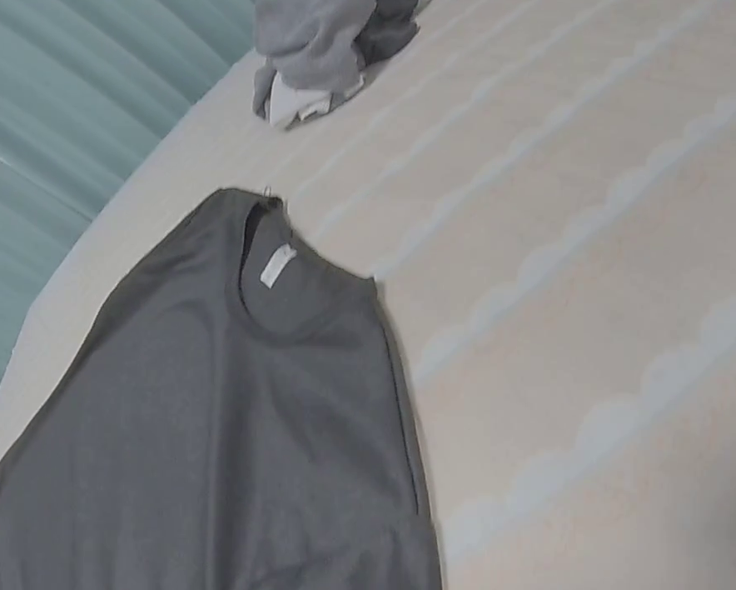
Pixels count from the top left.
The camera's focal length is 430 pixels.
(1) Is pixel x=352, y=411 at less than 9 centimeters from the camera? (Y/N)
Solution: N
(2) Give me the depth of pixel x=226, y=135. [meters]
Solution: 0.694 meters
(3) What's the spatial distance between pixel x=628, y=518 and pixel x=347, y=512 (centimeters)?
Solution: 10.5 centimeters
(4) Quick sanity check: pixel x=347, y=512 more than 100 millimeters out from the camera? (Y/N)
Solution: Y
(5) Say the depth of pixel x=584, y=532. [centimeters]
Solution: 12.2 centimeters
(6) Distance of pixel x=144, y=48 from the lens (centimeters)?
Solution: 126.8 centimeters
